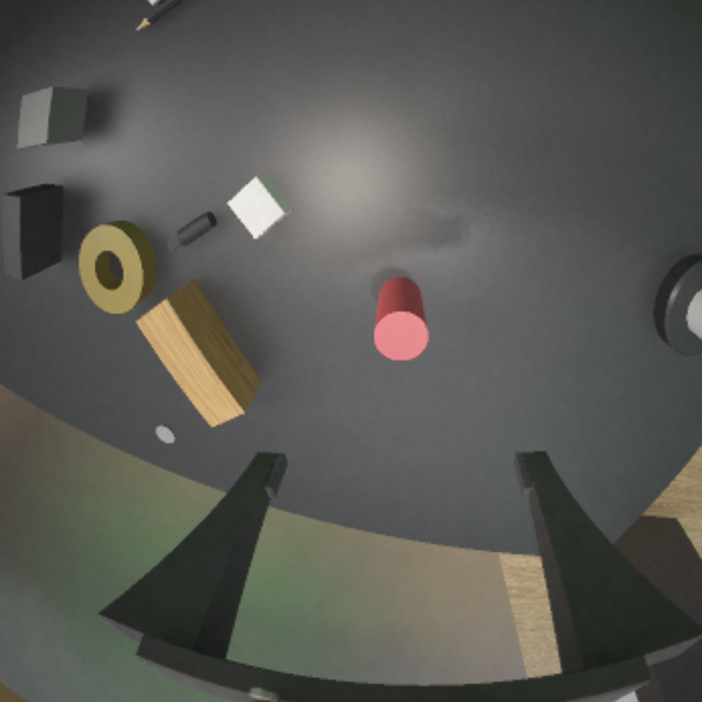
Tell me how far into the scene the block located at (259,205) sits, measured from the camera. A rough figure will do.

Roughly 22 cm.

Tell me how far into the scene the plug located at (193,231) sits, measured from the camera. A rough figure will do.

Roughly 24 cm.

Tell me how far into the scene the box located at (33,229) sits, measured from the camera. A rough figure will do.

Roughly 23 cm.

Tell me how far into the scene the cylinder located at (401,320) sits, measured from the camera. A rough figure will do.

Roughly 20 cm.

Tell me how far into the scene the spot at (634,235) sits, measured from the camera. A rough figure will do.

Roughly 22 cm.

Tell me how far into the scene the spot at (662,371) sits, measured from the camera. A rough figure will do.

Roughly 26 cm.

